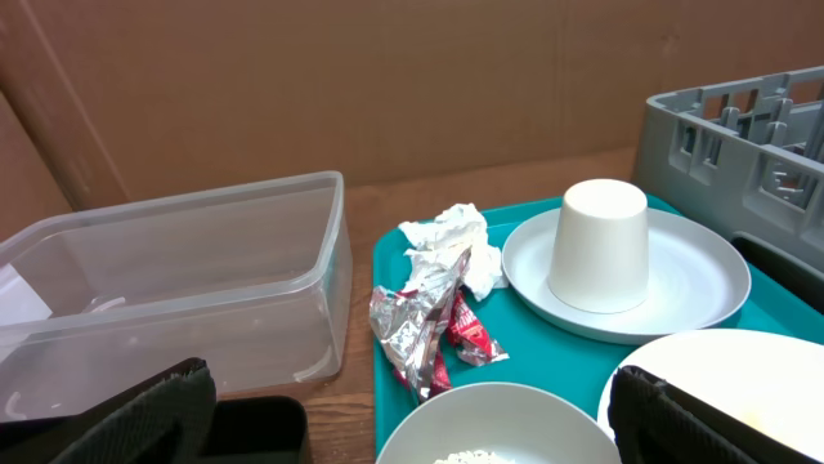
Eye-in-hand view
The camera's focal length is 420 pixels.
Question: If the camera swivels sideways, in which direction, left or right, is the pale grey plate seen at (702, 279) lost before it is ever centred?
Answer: left

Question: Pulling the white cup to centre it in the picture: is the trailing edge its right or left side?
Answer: right

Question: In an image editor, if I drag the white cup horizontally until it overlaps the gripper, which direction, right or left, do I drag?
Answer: left

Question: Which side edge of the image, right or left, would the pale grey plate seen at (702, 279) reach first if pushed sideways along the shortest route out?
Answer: right

